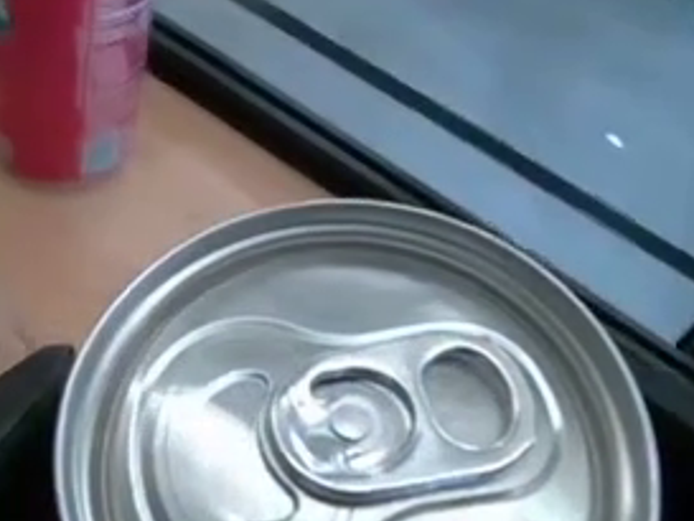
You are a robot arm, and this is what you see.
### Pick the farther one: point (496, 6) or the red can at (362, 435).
My answer is point (496, 6).

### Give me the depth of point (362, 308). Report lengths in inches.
3.3 in or so.

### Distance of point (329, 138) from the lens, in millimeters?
The depth is 385 mm.

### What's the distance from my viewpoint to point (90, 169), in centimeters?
Close to 33.5 cm.

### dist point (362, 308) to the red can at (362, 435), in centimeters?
roughly 1.4 cm

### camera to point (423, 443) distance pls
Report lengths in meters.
Roughly 0.075 m from the viewpoint.

